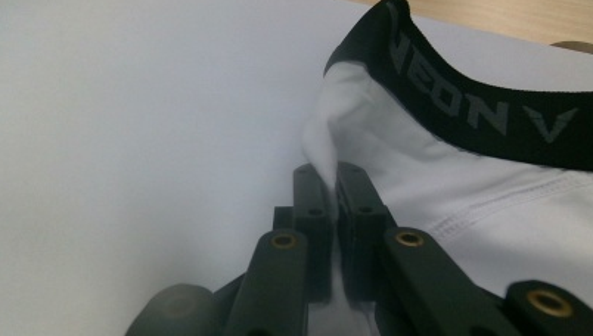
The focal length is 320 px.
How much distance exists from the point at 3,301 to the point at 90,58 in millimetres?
132

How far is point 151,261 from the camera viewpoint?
0.118 metres

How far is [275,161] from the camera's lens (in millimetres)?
139

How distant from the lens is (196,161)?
141 millimetres

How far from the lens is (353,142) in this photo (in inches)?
5.38

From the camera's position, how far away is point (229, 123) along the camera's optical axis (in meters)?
0.152

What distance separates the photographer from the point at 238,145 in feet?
0.474

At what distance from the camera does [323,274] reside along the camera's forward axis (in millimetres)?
82

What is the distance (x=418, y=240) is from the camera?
0.234 ft

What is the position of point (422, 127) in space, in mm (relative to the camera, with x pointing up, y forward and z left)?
(19, 149, -59)

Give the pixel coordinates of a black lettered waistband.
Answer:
(494,105)

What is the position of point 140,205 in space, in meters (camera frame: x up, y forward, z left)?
(-0.015, 0.131, 0.064)

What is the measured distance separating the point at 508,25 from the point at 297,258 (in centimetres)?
23.6

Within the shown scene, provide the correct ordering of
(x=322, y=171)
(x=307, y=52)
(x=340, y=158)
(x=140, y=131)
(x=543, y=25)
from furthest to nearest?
(x=543, y=25)
(x=307, y=52)
(x=140, y=131)
(x=340, y=158)
(x=322, y=171)

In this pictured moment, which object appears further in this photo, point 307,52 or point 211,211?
point 307,52

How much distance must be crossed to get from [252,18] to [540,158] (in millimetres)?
167

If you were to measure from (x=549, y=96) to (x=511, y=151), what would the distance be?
32 mm

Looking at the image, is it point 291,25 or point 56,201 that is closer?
point 56,201
